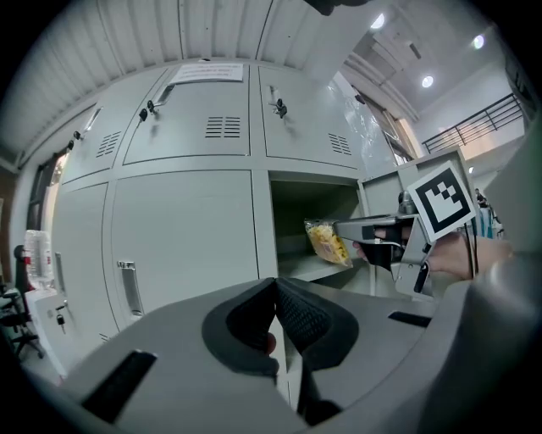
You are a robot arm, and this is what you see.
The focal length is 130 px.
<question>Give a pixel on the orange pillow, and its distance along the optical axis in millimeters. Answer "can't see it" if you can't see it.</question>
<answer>can't see it</answer>
<question>how far apart the spot at (317, 156) and the spot at (207, 285)
[millimeters] Number only.</question>
<answer>316</answer>
<question>Which is farther out, the inner shelf or the spot at (209, 110)? Answer "can't see it" if you can't see it.</question>
<answer>inner shelf</answer>
